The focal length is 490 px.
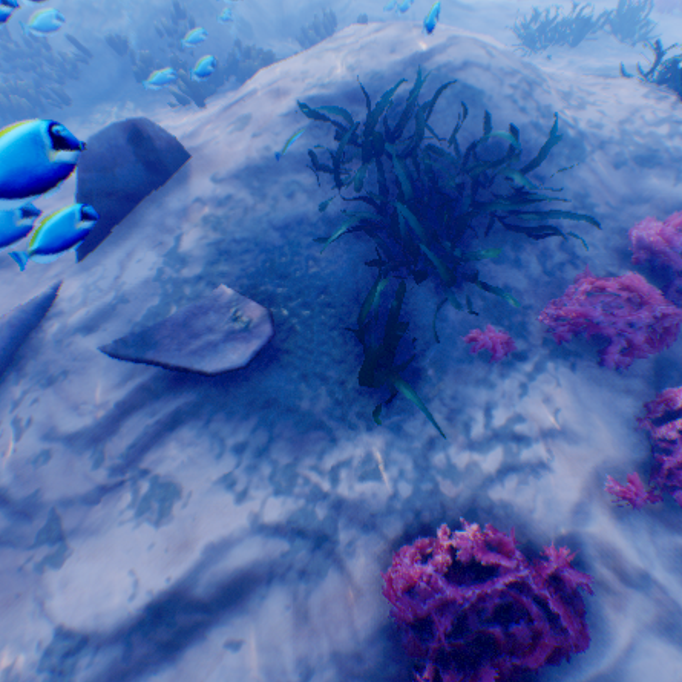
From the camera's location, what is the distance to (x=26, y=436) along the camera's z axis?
4.86 m

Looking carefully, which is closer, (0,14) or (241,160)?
(0,14)

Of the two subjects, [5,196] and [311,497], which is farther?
[311,497]

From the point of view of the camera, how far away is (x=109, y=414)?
4.74m

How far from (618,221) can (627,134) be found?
5.51 feet

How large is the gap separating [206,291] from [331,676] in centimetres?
347

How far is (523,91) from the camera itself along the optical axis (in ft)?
20.0

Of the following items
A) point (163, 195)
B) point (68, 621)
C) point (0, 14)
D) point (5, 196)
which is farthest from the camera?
point (163, 195)

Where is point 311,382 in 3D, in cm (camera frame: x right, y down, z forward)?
(-25, 36, 460)

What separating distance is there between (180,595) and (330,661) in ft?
4.01

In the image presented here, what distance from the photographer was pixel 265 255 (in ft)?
17.5

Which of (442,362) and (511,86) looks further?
(511,86)

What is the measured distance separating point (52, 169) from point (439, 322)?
3.51m

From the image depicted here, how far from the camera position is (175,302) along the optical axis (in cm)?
515

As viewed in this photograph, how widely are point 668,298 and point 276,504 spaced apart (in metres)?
4.40

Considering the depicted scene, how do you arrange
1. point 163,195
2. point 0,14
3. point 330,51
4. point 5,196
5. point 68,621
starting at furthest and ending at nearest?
point 330,51 > point 163,195 > point 0,14 > point 68,621 > point 5,196

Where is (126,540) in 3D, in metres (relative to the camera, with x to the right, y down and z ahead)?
(-1.71, 1.57, 4.24)

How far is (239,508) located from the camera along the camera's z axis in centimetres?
419

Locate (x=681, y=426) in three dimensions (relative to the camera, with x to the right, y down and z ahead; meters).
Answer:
(2.82, 0.70, 4.01)

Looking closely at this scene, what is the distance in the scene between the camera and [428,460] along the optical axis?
13.7 feet

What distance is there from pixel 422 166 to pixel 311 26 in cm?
891

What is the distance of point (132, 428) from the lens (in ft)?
15.2

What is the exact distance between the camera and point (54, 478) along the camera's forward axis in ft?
15.1
